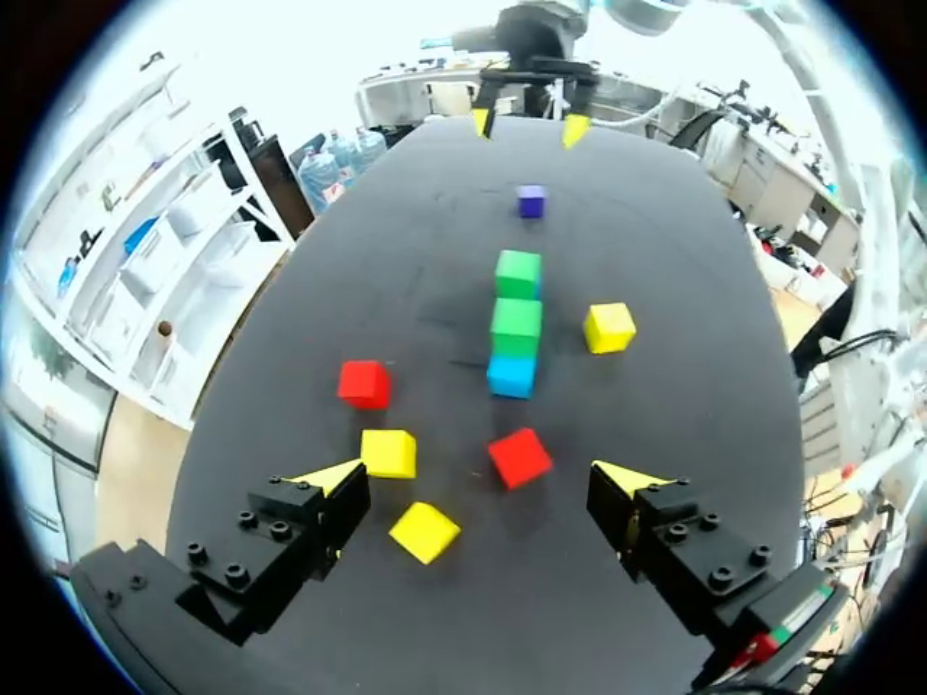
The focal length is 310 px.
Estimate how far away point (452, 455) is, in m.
0.219
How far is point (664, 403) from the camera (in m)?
0.222
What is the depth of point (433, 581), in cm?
17.1
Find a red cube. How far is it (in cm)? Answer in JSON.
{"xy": [519, 456], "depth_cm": 18.7}
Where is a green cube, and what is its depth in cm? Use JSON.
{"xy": [516, 317], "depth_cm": 20.4}
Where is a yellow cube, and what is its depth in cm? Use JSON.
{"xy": [423, 529], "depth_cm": 16.6}
